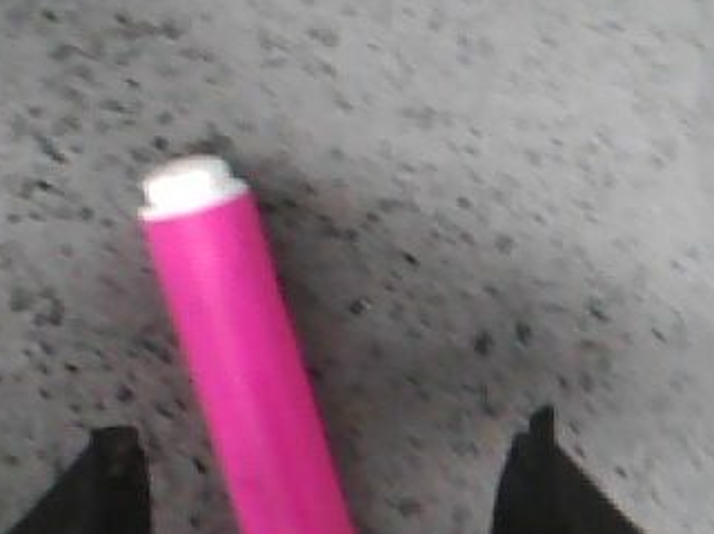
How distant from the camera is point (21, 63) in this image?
0.153m

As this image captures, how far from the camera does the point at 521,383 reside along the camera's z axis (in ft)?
0.606

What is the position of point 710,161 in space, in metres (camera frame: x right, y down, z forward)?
(0.063, -0.019, 0.196)

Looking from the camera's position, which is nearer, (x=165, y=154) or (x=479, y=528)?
(x=165, y=154)

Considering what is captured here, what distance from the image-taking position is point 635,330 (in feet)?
0.630

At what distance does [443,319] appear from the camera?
0.179 m

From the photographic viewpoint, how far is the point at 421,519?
0.180 meters

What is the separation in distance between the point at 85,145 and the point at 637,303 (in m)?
0.097

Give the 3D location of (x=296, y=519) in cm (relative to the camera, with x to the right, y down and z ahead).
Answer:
(-0.8, 3.5, 15.7)

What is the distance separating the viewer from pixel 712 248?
19.7 cm

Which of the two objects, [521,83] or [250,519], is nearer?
[250,519]

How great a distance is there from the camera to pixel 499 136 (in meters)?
0.181

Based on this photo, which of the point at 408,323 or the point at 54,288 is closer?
the point at 54,288

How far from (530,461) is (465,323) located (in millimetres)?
73

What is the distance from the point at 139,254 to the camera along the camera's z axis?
161 mm

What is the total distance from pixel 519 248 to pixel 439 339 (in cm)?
2.1

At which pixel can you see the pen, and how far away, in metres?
[263, 441], 0.155 metres
